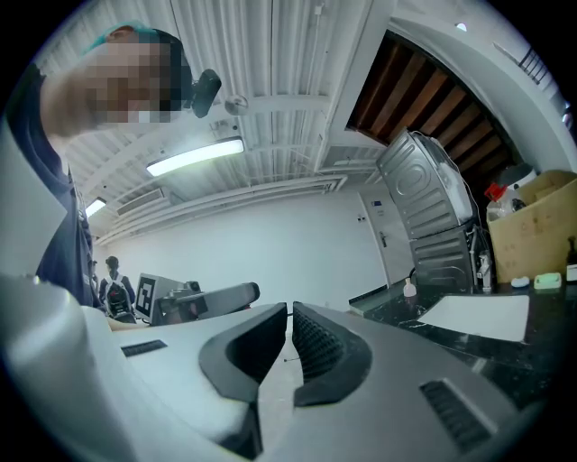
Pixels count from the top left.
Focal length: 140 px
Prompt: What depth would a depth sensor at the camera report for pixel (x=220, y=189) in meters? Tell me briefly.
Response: Approximately 2.3 metres.

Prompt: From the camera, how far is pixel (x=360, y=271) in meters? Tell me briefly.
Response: That's 2.3 metres.

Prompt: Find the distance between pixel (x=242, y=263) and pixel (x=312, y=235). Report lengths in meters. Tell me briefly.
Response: It comes to 1.3 metres.

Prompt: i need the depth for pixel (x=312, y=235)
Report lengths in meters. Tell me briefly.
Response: It's roughly 2.4 metres from the lens.

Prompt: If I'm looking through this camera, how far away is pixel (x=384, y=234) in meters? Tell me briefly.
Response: Pixel (x=384, y=234) sits about 2.5 metres away.

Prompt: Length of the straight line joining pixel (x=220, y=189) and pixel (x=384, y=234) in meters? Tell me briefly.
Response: Roughly 3.4 metres in a straight line.

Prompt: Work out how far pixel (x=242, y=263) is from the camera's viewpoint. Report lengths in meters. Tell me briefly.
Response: About 2.3 metres from the camera.

